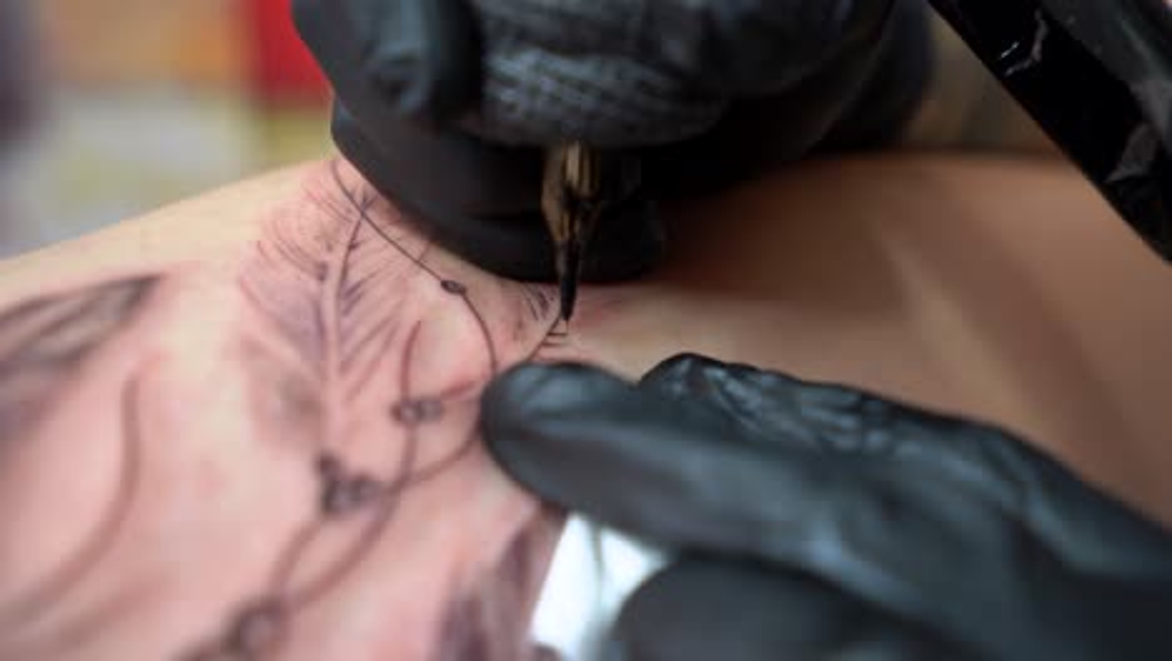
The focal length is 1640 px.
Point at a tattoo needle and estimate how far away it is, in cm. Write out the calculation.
Position in the image: (572, 211)
Edge pixels: (567, 321), (574, 143)
Size in the image = sqrt((574 - 567)^2 + (321 - 143)^2) = 178 px
Actual size ≈ 2.3 cm
Depth = focal length * actual size / size in the image = 1640 * 2.3 / 178 = 21.2 cm
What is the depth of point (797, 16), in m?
0.199
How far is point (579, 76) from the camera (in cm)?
19.7
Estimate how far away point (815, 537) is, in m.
0.179
